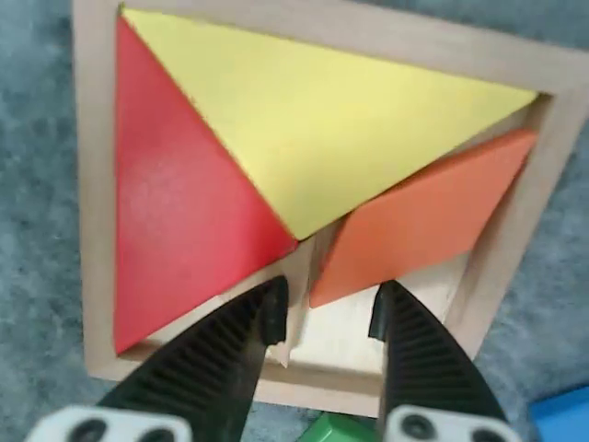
Measure the straight-line distance from the large yellow triangle at pixel (322, 129) to the large red triangle at pixel (176, 222). (Unit: metres) 0.059m.
Which is closer to the camera if you compare the point at (510, 164) and the point at (150, 226)? The point at (510, 164).
Depth to the large red triangle at pixel (176, 222), please. (Unit: metres) 0.143m.
